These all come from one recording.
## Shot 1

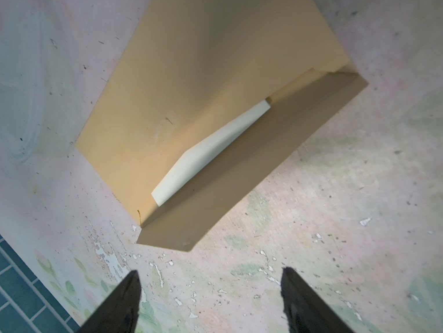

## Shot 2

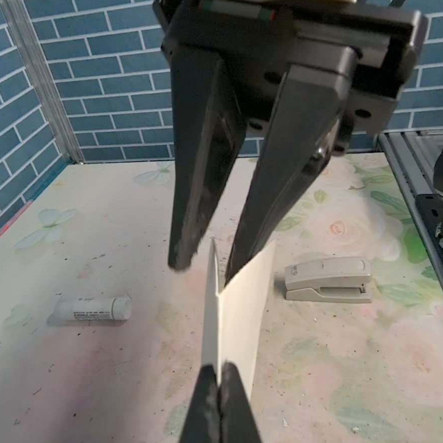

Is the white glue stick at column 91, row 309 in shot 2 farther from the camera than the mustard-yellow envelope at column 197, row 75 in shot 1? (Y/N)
Y.

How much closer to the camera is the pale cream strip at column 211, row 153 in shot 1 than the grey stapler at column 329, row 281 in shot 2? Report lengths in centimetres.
26.3 cm.

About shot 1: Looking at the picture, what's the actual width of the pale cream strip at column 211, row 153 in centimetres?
1.5 cm.

